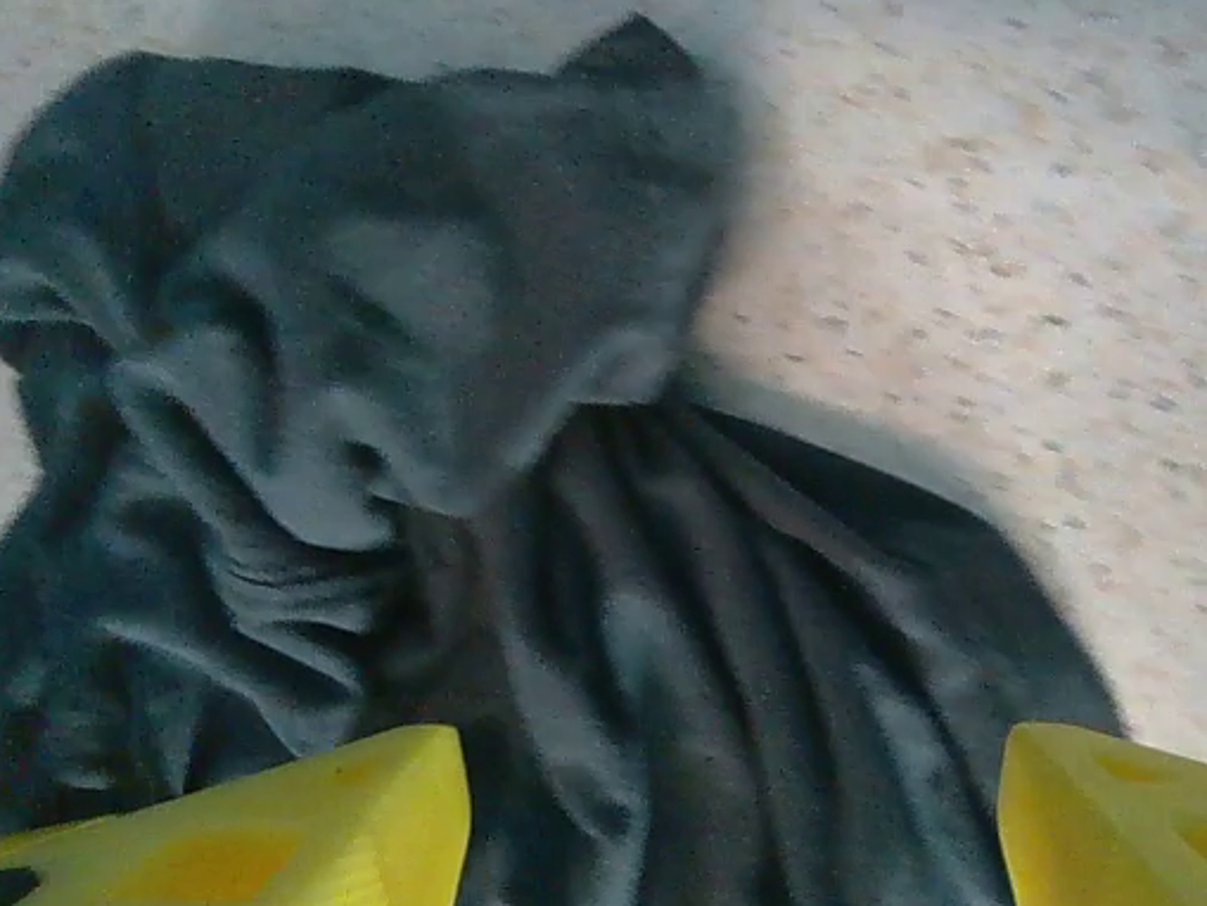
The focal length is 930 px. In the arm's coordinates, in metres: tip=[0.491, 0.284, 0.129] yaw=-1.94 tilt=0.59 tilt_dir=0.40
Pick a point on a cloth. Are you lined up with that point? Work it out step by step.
Cloth: at (342, 330)
Where the gripper would land: (939, 579)
Offset right in the image ≈ -0.098 m
Offset up in the image ≈ 0.049 m
Image right, in the arm's axes = (cos(yaw), sin(yaw)) = (cos(-1.94), sin(-1.94)) = (-0.361, -0.933)
Image up, in the arm's axes = (-sin(yaw), cos(yaw)) = (0.933, -0.361)
Move = offset right × image right + offset up × image up = -0.098 × (-0.361, -0.933) + 0.049 × (0.933, -0.361) = (0.081, 0.074) m
New position = tip + move = (0.491, 0.284) + (0.081, 0.074) = (0.572, 0.358) m
Length of the move = √(0.081² + 0.074²) = 0.110 m
Lined up (within 0.02 m)? 0.110 ≥ 0.02, so no
